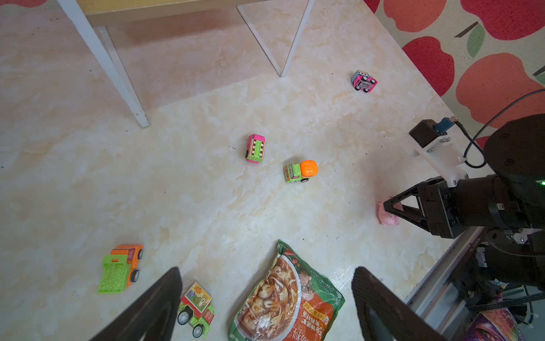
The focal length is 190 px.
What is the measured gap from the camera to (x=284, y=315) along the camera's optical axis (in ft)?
0.829

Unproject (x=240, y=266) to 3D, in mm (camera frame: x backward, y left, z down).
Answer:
(-277, 41, 136)

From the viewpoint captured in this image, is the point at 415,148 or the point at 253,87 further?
the point at 253,87

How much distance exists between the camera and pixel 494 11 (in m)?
0.443

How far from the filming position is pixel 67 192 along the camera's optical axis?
257 mm

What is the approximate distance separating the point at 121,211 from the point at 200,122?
0.564ft

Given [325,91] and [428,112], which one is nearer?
[325,91]

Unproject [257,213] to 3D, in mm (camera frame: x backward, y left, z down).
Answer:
(-307, 18, 71)

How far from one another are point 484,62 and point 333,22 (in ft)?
1.290

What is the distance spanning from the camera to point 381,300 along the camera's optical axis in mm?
72

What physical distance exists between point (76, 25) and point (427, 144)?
41.7cm

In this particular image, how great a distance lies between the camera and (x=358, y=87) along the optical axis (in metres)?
0.457

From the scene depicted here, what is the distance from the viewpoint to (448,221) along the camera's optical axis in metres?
0.240

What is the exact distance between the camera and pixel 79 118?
0.957 ft

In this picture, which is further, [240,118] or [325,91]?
[325,91]

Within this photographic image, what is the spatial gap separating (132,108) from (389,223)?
1.495ft

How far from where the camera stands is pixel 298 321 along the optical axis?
256 millimetres

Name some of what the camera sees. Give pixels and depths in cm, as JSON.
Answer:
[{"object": "green tipper", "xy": [122, 267], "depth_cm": 22.2}, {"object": "yellow box", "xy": [196, 310], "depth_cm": 22.6}]
